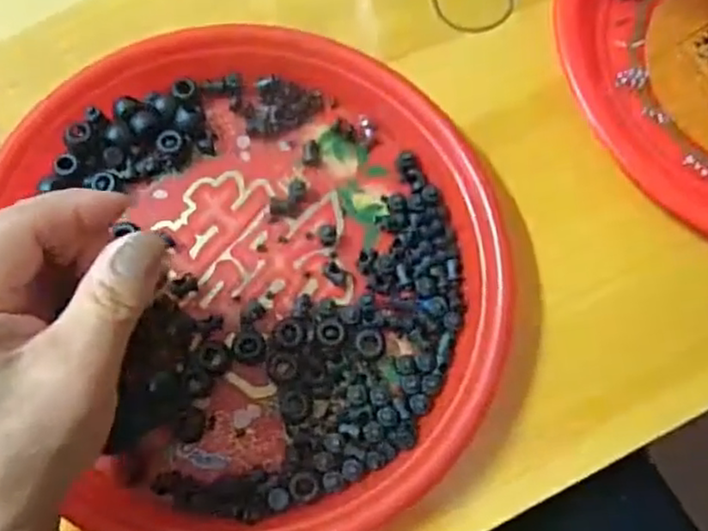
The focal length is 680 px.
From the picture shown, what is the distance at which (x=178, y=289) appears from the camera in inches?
12.24

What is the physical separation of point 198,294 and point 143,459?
0.076 metres

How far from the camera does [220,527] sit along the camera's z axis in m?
0.273

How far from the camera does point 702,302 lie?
333 millimetres

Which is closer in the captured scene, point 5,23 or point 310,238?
point 310,238

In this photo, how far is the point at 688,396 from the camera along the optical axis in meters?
0.332

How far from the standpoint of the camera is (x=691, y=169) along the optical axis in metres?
0.353

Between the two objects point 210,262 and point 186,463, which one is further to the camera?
point 210,262

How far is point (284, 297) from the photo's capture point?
31.6cm

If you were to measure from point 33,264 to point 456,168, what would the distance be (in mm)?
192

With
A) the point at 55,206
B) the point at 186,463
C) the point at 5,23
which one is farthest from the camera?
the point at 5,23

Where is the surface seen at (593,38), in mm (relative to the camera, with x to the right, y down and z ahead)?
(125, -120, 368)

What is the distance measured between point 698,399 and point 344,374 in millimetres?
164

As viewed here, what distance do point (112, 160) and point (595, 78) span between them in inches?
9.65

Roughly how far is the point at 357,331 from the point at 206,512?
9.9cm

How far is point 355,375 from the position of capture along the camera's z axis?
0.304 m

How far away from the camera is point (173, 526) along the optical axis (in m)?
0.268

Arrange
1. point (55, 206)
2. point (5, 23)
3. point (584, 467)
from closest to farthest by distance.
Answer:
point (55, 206) < point (584, 467) < point (5, 23)

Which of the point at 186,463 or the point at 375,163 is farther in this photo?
the point at 375,163

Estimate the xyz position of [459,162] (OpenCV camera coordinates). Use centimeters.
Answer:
(4.8, -4.8, 32.0)

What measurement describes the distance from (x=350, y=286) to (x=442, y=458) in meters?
0.087

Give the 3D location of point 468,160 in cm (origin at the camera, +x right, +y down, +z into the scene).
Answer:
(5.2, -4.9, 31.8)

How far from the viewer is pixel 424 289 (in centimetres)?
31.8
